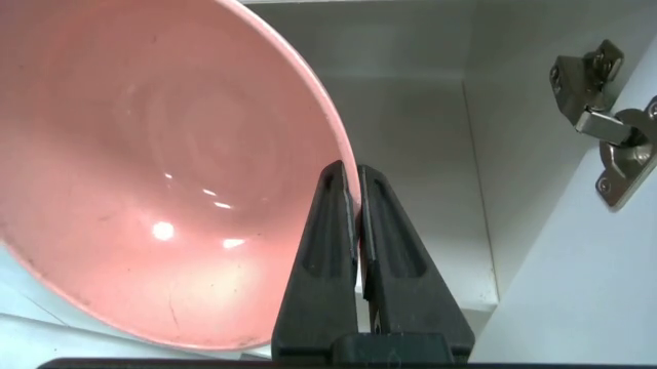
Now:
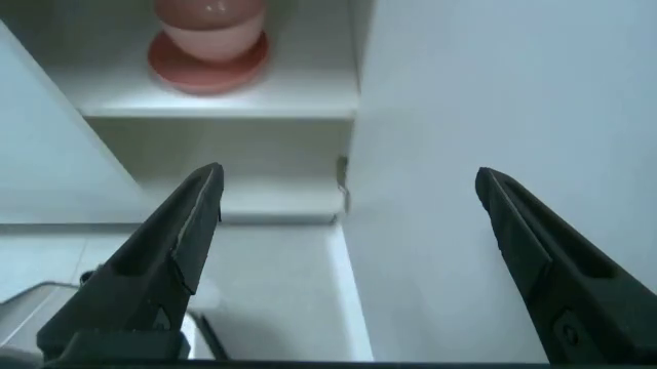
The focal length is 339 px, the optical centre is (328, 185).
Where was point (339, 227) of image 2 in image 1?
out of view
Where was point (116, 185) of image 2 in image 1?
hidden
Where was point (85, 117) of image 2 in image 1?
hidden
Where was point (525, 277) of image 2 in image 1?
on the gripper
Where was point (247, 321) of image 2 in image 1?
out of view
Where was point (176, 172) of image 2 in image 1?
hidden
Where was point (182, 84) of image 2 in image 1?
hidden
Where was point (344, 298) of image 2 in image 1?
out of view
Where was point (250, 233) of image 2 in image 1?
out of view
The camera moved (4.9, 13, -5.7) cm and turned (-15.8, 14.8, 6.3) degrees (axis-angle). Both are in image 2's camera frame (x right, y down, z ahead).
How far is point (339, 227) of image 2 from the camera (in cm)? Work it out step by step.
Same point in image 1: out of view, so can't triangulate
Depth by eye ≈ 83.7 cm
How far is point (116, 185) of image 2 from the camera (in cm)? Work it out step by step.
Same point in image 1: hidden, so can't triangulate
Depth by eye ≈ 56.4 cm
